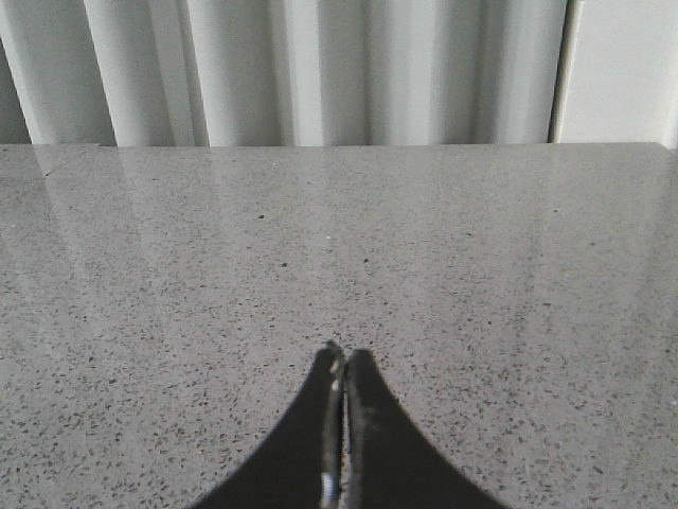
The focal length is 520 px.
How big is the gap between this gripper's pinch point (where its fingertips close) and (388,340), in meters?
0.181

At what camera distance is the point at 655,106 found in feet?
1.860

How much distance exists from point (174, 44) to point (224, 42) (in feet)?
0.237

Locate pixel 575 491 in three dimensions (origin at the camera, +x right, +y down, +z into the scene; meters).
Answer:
(0.092, 0.098, 0.207)

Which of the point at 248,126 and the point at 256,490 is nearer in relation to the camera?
the point at 256,490

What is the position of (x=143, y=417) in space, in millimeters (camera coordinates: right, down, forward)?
(-96, 83, 251)

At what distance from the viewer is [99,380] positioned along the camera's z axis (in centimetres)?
27.6

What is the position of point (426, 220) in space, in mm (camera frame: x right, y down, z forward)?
(70, -19, 435)

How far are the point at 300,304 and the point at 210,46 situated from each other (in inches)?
15.38

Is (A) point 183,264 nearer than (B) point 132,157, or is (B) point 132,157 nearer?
(A) point 183,264

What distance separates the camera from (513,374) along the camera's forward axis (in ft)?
0.876

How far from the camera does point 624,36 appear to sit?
0.540m

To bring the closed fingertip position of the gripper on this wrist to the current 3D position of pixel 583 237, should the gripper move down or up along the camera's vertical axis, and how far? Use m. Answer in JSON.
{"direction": "up", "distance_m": 0.036}

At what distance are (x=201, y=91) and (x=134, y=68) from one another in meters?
0.084

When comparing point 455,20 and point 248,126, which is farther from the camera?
point 248,126

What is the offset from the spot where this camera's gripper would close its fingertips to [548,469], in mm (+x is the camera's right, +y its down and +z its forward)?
(84, 62, 99)

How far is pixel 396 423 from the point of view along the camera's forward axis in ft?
0.268

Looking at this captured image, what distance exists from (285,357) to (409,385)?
70mm

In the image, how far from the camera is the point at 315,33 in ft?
1.874

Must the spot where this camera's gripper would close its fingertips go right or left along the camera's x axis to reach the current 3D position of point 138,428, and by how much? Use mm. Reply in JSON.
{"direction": "left", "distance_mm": 96}

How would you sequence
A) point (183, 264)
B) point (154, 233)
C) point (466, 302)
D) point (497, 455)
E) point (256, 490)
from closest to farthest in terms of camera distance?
point (256, 490), point (497, 455), point (466, 302), point (183, 264), point (154, 233)

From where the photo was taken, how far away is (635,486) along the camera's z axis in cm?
20.8

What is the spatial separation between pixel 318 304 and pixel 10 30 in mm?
566

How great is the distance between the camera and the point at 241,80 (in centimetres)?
61.6

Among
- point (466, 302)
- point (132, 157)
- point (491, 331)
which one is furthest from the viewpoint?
point (132, 157)

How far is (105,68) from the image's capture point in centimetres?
62.4

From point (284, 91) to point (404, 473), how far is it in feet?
1.969
